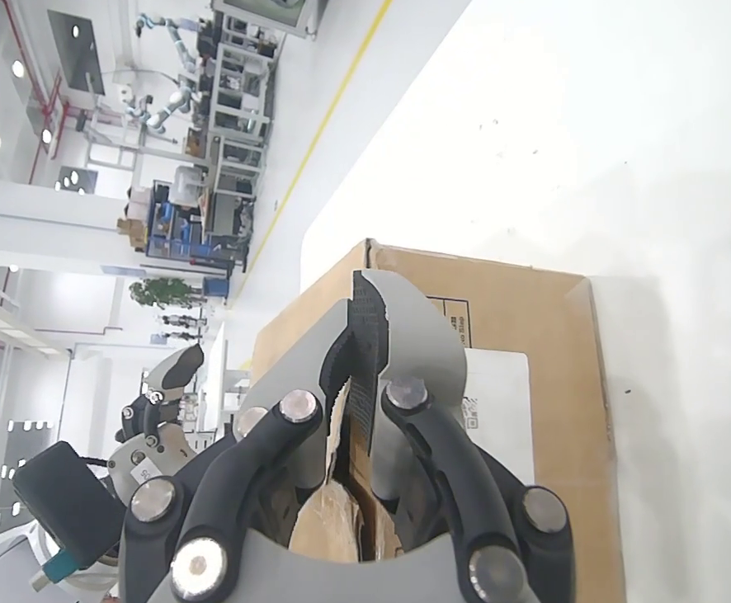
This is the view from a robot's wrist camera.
Input: Need to know the nearer one: the spot at (62, 289) or the spot at (61, 471).
Output: spot at (61, 471)
Input: how far away is the spot at (106, 386) from the camera in this shot
Use centimeters. Number only.
Output: 629.3
Input: What is the Euclidean distance between the spot at (634, 76) and the spot at (106, 386) (centimeters)? Number only.
Output: 768.3
Input: The spot at (61, 471) and the spot at (727, 550): distance (centimeters)? Number only.
Output: 34.3
